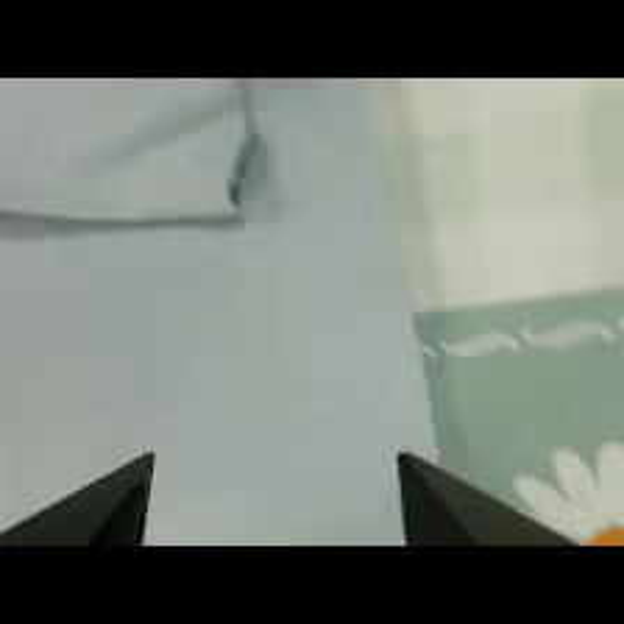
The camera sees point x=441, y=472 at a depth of 179mm.
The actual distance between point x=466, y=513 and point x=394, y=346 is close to 177mm.
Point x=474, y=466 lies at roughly 321mm from the camera.
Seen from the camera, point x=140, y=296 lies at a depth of 377mm.
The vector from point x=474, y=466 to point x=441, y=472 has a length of 154mm.
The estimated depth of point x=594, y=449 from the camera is 293mm.
